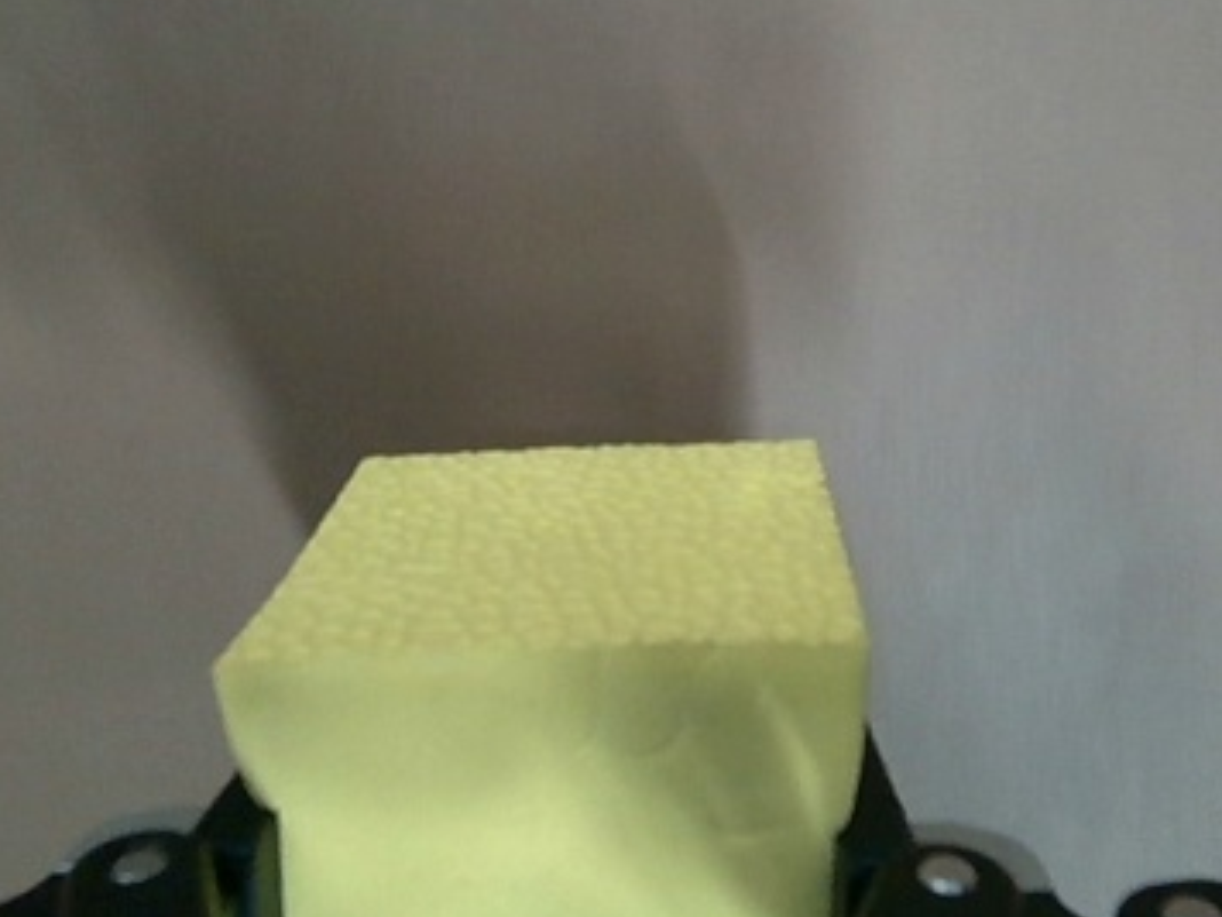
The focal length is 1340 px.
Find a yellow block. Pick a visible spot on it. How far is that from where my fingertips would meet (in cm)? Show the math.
Where the fingertips would meet: pixel (579, 792), depth: about 16.4 cm
Yellow block: pixel (540, 702), depth: about 11.7 cm
Forward = object depth - fingertip depth = 11.7 - 16.4 = -4.7 cm
Right of the fingertips: about 0.0 cm
Down from the fingertips: about -2.6 cm
Straight-line distance = sqrt(forward^2 + right^2 + down^2) = sqrt((-4.7)^2 + 0.0^2 + (-2.6)^2) = 5.4 cm
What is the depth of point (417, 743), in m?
0.12
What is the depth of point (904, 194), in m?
0.20
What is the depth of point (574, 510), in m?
0.15
